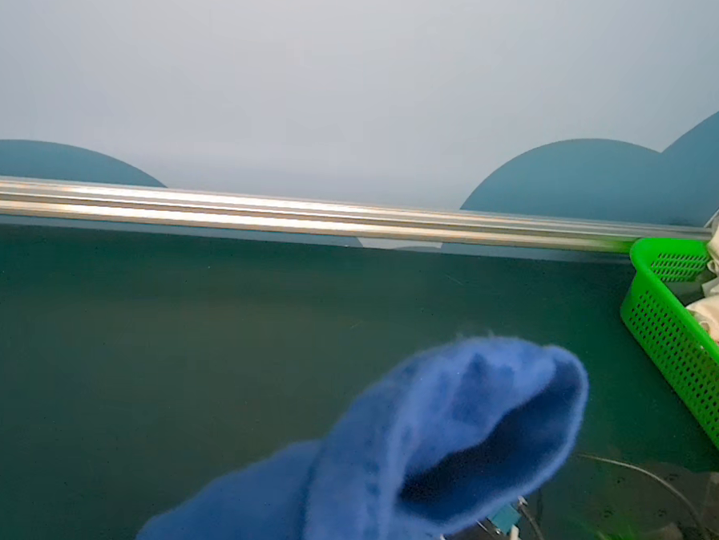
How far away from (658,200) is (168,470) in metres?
0.72

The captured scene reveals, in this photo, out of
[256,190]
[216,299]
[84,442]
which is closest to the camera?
[84,442]

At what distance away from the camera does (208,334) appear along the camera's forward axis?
0.57 metres

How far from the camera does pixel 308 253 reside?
0.70 meters

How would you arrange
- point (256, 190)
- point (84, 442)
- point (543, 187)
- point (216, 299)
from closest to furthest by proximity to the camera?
point (84, 442) < point (216, 299) < point (256, 190) < point (543, 187)

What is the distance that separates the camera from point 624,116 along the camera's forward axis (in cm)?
71.0

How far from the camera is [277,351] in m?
0.58

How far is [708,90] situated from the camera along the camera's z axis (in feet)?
2.32

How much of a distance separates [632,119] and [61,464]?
71.9 centimetres

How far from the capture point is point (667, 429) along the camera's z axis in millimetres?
698

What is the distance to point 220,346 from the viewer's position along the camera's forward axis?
56.3cm

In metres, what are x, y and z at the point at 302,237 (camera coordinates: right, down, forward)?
(-0.078, -0.040, 0.702)

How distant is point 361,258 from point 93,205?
0.34 metres

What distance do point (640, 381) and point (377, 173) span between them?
0.39 metres

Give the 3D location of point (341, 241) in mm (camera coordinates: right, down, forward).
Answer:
(-30, -36, 732)

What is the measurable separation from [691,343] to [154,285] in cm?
61.2

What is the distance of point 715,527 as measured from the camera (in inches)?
12.03

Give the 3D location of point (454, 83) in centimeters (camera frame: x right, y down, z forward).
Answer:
(10.3, -19.7, 62.4)

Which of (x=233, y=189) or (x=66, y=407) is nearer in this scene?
(x=66, y=407)

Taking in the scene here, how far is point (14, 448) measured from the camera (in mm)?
429

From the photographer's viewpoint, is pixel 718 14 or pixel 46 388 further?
pixel 718 14

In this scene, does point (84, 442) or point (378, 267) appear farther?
point (378, 267)

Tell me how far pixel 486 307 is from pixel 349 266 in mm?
180
